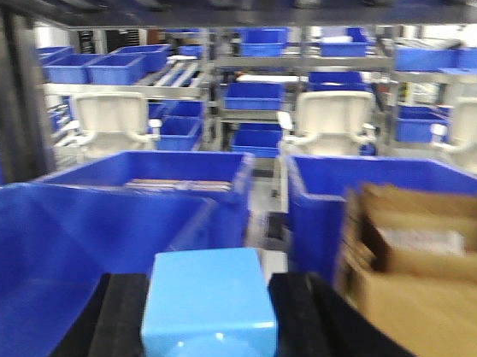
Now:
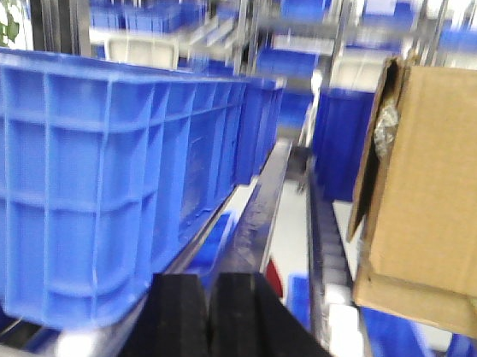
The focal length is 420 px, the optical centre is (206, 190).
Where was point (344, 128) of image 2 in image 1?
[313, 234]
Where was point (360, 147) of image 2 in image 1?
[331, 253]
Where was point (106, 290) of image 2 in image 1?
out of view
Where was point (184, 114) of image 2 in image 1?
hidden
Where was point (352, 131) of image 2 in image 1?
[321, 238]
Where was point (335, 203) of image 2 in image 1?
hidden
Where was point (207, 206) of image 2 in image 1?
hidden
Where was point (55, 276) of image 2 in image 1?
out of view
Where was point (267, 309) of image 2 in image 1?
on the gripper
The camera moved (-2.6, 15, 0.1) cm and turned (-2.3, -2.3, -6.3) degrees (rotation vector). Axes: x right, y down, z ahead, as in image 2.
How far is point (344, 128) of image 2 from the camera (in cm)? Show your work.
Same point in image 1: (313, 234)
Lens distortion: small
Without the rotation = (313, 234) rotated by (2.3, 2.3, 6.3) degrees = (326, 230)
Disparity in y = 230 - 128 = 102 px
Pixels from centre = 230 - 190 = 40 px
Depth = (focal length · move down - pixels from centre · move ahead) / disparity = (420 · 15 - 40 · 0.1) / 102 = (6300 - 4) / 102 = 6296 / 102 = 61.7 cm
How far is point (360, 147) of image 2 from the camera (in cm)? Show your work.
Same point in image 1: (331, 253)
Lens distortion: small
Without the rotation = (331, 253) rotated by (2.3, 2.3, 6.3) degrees = (342, 251)
Disparity in y = 251 - 147 = 104 px
Pixels from centre = 251 - 190 = 61 px
Depth = (focal length · move down - pixels from centre · move ahead) / disparity = (420 · 15 - 61 · 0.1) / 104 = (6300 - 6.1) / 104 = 6293.9 / 104 = 60.5 cm
